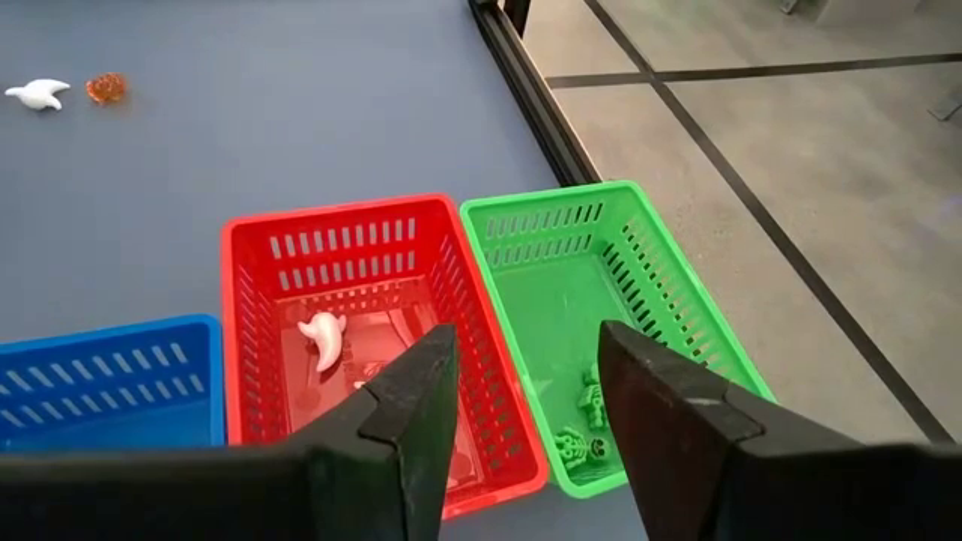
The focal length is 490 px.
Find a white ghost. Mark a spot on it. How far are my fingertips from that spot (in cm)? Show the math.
Where the fingertips would meet: pixel (525, 354), depth ≈ 10.9 cm
White ghost: pixel (322, 329), depth ≈ 25.3 cm
Ahead = object depth − fingertip depth = 25.3 − 10.9 = 14.4 cm
Right of the fingertips ≈ -9.1 cm
Down from the fingertips ≈ 1.2 cm
Straight-line distance = √(ahead² + right² + down²) = √(14.4² + (-9.1)² + 1.2²) = 17.1 cm
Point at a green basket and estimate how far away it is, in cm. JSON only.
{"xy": [582, 263], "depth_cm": 32.0}
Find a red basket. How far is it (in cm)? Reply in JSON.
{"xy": [369, 262], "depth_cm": 27.5}
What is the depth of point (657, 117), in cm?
186.2
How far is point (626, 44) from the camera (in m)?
2.16
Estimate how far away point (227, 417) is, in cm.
18.3
